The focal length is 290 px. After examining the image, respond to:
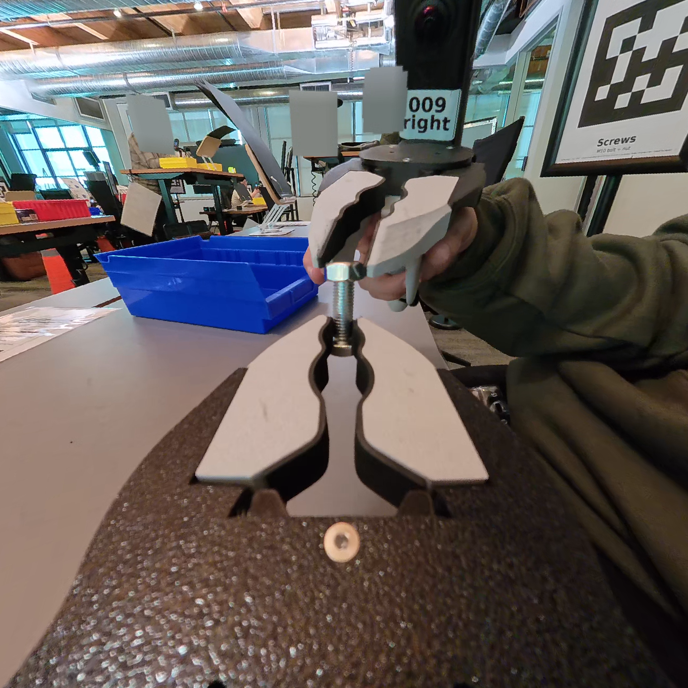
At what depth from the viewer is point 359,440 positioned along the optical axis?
0.234 feet

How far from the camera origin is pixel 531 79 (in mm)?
3981

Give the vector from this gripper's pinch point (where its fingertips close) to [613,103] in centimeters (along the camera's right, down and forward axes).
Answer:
(47.5, -41.2, 36.5)

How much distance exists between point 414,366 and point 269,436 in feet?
0.166

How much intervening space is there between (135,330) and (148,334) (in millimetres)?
32

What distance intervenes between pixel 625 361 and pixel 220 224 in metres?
4.459

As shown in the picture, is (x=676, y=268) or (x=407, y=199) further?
(x=676, y=268)

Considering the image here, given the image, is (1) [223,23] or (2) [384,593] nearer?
(2) [384,593]

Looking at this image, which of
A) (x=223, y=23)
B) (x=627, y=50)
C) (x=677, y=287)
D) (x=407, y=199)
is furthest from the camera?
(x=223, y=23)

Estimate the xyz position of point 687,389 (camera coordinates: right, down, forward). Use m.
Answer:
(0.225, 0.030, 0.190)

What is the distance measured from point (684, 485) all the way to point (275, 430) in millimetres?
246

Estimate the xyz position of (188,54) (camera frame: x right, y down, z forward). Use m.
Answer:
(-2.483, -4.624, 4.613)

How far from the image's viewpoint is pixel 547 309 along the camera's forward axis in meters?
0.226

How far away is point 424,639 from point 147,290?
51.6 cm

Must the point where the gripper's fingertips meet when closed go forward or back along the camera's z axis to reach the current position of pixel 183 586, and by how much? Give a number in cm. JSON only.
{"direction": "back", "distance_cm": 9.9}

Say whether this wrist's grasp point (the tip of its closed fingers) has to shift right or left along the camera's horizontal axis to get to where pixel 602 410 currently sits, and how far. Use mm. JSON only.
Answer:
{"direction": "right", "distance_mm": 192}

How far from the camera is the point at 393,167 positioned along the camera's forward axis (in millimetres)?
181

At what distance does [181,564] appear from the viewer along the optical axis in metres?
0.046

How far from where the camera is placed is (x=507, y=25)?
3701mm

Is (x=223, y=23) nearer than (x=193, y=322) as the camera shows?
No

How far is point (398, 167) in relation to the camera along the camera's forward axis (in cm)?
18.0

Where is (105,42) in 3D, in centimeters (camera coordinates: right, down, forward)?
(-382.9, -483.4, 462.7)

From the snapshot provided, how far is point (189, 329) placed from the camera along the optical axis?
43.1 cm

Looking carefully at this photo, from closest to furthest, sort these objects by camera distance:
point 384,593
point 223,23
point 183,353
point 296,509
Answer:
1. point 384,593
2. point 296,509
3. point 183,353
4. point 223,23

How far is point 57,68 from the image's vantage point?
15.718 feet

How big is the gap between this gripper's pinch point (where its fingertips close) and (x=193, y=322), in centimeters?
37.9

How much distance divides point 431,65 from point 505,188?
0.099m
